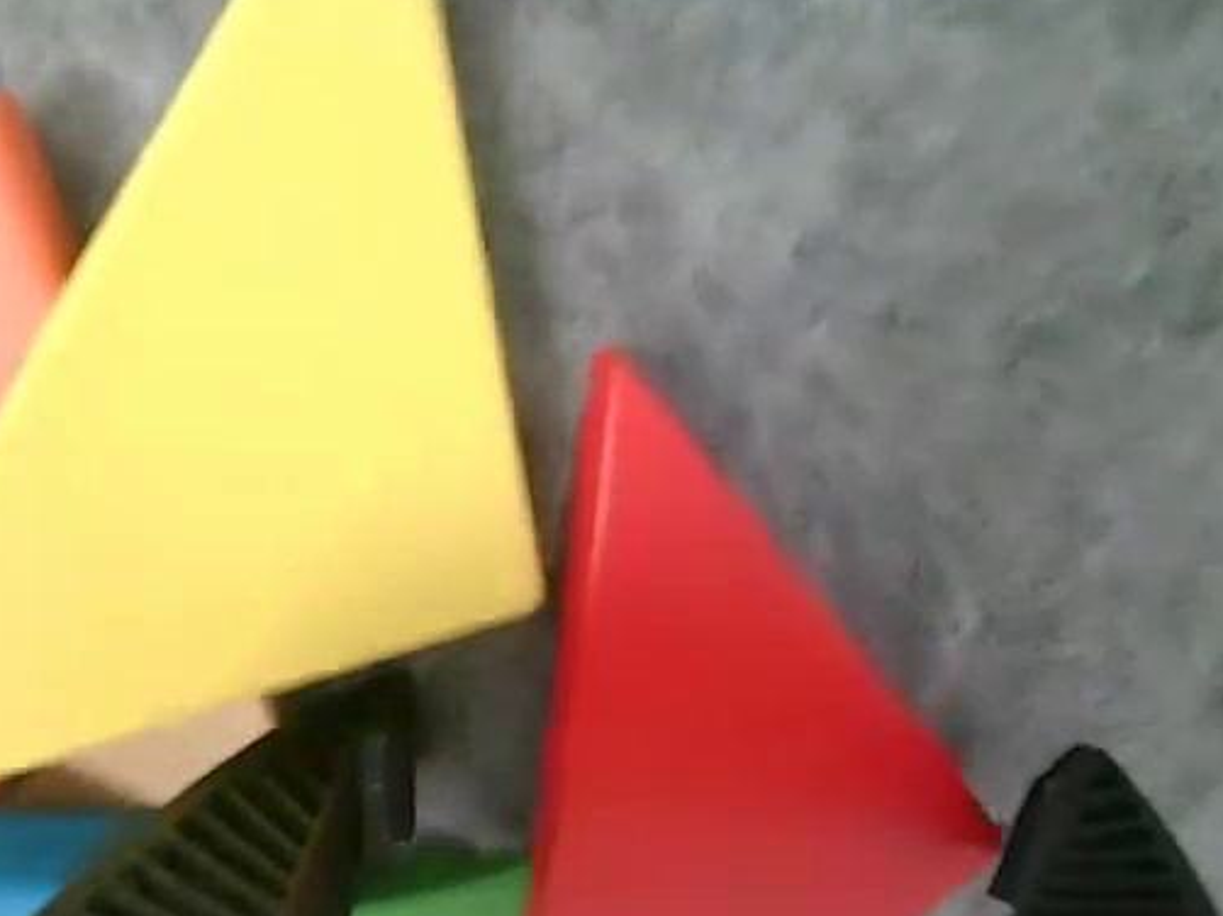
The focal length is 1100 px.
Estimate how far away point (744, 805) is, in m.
0.109
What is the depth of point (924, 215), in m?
0.097
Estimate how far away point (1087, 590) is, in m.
0.111
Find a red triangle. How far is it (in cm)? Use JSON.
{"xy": [688, 683], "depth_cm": 10.5}
